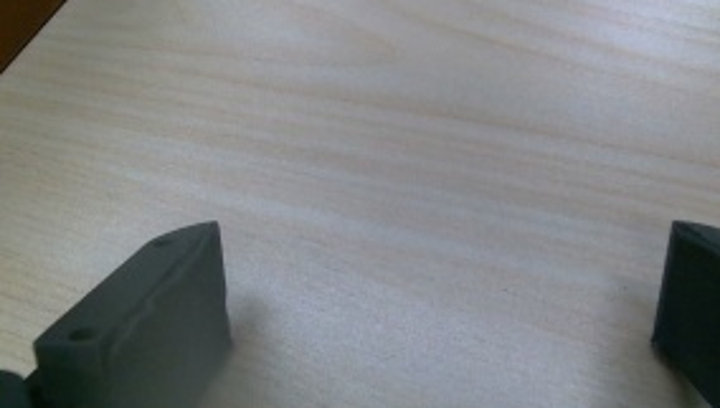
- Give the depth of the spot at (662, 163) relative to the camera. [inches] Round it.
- The distance from the camera to the spot at (662, 163) is 5 inches.
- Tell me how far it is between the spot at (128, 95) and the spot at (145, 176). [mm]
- Taking depth into account, the spot at (128, 95) and the spot at (145, 176) are 25 millimeters apart.
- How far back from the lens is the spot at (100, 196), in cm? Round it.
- In camera coordinates, the spot at (100, 196) has a depth of 12 centimeters.
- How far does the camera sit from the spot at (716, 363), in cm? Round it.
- The camera sees the spot at (716, 363) at a depth of 7 centimeters.
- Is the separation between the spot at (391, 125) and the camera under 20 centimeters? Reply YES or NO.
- YES.
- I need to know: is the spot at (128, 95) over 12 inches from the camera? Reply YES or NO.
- NO.
